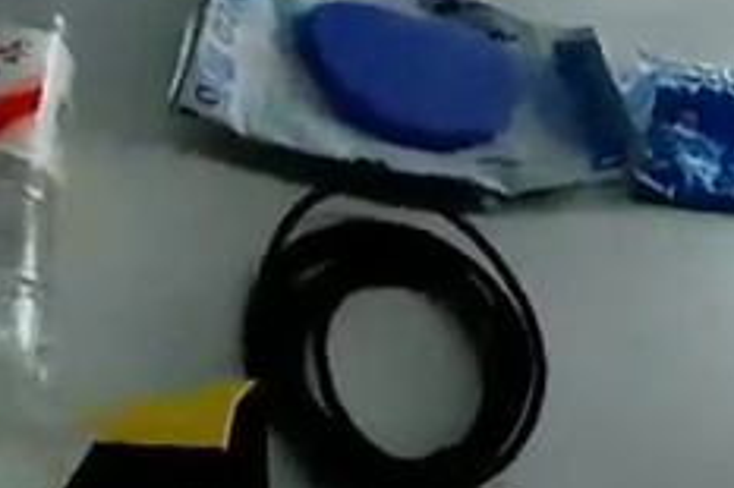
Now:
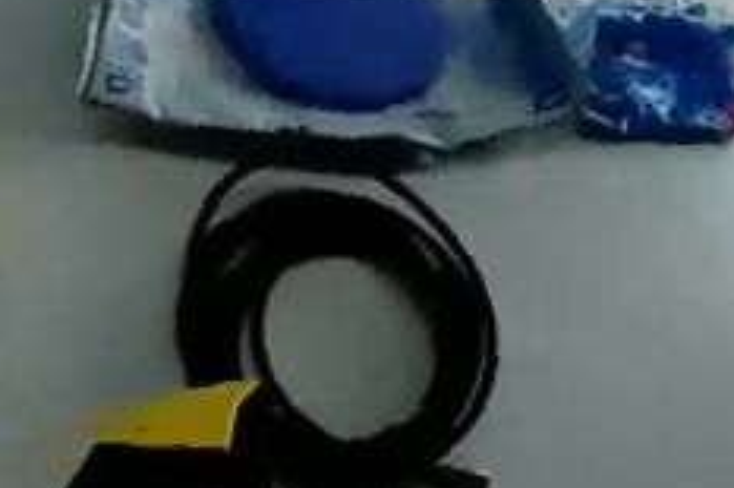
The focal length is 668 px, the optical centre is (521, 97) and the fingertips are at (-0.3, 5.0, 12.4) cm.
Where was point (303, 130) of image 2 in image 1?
[380, 163]
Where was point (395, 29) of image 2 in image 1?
[467, 76]
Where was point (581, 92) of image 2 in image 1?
[636, 156]
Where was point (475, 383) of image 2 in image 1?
[521, 415]
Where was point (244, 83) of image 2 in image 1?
[324, 110]
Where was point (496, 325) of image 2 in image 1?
[545, 364]
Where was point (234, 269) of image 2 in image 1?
[306, 285]
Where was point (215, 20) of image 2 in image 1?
[301, 45]
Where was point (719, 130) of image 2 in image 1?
out of view
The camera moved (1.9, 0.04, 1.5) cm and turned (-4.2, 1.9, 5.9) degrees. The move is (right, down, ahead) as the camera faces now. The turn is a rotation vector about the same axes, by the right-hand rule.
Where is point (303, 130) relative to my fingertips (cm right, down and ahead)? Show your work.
Same point in image 1: (380, 163)
Lens distortion: too large to triangulate
Depth by eye ≈ 23.3 cm
Right of the camera ≈ -7.9 cm
Down from the camera ≈ 1.2 cm
Offset = (right, down, depth) - fingertips = (-7.9, 1.2, 23.3) - (-0.3, 5.0, 12.4) = (-7.6, -3.8, 10.9) cm
Would closing now pinch that exact spot? no
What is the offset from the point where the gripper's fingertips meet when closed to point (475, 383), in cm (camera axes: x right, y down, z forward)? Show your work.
Same point in image 1: (521, 415)
Lens distortion: too large to triangulate
Depth by eye ≈ 19.8 cm
Right of the camera ≈ -1.5 cm
Down from the camera ≈ 9.1 cm
Offset = (right, down, depth) - fingertips = (-1.5, 9.1, 19.8) - (-0.3, 5.0, 12.4) = (-1.2, 4.1, 7.4) cm
Would closing now pinch that exact spot? no
